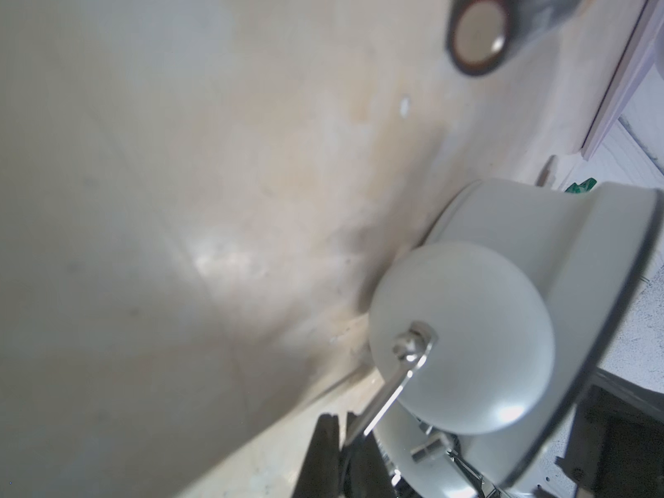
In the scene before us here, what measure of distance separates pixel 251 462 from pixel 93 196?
0.09 metres

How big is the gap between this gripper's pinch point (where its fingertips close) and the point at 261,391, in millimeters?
35

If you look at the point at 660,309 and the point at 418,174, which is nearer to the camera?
the point at 418,174

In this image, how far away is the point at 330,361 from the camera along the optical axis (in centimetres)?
9.8

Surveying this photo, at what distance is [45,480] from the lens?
0.125 ft

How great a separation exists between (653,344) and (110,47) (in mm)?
862

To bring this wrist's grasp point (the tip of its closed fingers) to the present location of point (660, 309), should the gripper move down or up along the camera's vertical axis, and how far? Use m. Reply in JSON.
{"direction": "down", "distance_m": 0.056}

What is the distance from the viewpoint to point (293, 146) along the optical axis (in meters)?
0.04

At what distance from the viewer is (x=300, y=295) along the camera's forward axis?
62mm

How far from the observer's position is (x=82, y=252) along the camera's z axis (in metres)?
0.03

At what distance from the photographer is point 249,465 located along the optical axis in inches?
3.46

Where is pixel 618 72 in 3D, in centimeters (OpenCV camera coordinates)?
(25.6, -14.8, 25.5)

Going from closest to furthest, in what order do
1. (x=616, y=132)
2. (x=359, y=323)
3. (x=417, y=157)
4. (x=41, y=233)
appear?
(x=41, y=233)
(x=417, y=157)
(x=359, y=323)
(x=616, y=132)

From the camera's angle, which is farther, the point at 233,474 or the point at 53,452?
the point at 233,474

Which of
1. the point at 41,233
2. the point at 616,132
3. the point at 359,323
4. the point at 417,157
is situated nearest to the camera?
the point at 41,233

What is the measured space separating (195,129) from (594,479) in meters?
0.29

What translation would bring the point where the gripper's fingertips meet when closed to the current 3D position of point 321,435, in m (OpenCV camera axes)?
(-0.004, -0.005, -0.015)

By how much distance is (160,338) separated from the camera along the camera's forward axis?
4.1 cm

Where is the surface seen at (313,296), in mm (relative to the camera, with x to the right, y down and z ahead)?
(-4, 11, 67)

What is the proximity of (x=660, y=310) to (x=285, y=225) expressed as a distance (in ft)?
2.71

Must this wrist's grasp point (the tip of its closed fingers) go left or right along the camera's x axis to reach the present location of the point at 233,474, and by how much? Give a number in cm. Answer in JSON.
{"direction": "left", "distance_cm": 3.1}

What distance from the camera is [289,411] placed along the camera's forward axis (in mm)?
92

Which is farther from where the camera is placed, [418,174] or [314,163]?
[418,174]

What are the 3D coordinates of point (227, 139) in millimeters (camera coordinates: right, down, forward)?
(-13, -13, 35)

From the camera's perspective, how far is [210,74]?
0.104 ft

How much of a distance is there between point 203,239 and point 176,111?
0.01 metres

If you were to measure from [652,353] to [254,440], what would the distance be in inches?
32.38
